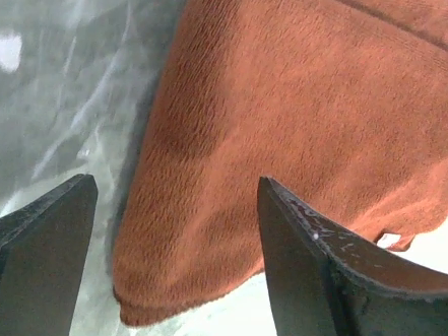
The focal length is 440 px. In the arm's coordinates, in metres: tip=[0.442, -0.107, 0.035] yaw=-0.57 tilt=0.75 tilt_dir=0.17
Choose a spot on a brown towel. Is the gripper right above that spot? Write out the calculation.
Brown towel: pixel (327, 93)
Spot straight below the gripper: (149, 163)
Error right in the picture ≈ 0.089 m
Error up in the picture ≈ 0.013 m
Picture right, in the arm's axes = (cos(yaw), sin(yaw)) = (cos(-0.57), sin(-0.57)) = (0.842, -0.540)
Picture up, in the arm's axes = (-sin(yaw), cos(yaw)) = (0.540, 0.842)
Move = error right × picture right + error up × picture up = 0.089 × (0.842, -0.540) + 0.013 × (0.540, 0.842) = (0.082, -0.037) m
Target = tip + move = (0.442, -0.107) + (0.082, -0.037) = (0.524, -0.144) m
Length of the move = √(0.082² + (-0.037)²) = 0.090 m
Lined up (within 0.02 m)? 0.090 ≥ 0.02, so no
